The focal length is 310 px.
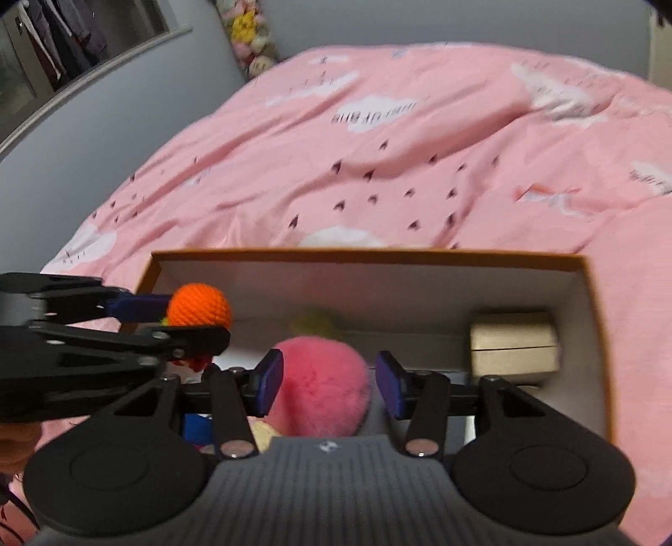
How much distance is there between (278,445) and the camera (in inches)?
2.21

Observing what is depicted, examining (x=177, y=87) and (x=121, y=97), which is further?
(x=177, y=87)

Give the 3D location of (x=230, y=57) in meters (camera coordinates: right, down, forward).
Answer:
(-0.647, -1.471, 1.598)

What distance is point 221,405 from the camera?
0.075 meters

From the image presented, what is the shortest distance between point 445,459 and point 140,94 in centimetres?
176.9

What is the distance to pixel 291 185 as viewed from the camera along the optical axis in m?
0.328

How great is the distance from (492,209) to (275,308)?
0.762 feet

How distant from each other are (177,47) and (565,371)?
2.021 meters

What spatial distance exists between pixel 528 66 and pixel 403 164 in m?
0.419

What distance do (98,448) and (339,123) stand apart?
53.3cm

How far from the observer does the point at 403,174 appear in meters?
0.357

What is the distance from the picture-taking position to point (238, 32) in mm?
1434

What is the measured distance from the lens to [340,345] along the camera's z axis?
0.206 meters

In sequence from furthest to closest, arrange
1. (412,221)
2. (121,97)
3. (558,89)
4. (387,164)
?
1. (121,97)
2. (558,89)
3. (387,164)
4. (412,221)

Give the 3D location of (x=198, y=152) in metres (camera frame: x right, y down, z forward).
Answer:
(-0.245, -0.244, 0.519)

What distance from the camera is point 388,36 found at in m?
1.387

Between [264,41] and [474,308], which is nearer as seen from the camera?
[474,308]

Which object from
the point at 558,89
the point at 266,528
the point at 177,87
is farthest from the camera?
the point at 177,87

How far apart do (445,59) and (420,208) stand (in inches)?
16.59

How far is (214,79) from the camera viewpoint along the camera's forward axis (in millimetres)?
1556

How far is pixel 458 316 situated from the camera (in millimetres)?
207

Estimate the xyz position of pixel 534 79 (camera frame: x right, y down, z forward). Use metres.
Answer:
(0.383, -0.381, 0.401)

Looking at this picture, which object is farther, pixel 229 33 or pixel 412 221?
pixel 229 33
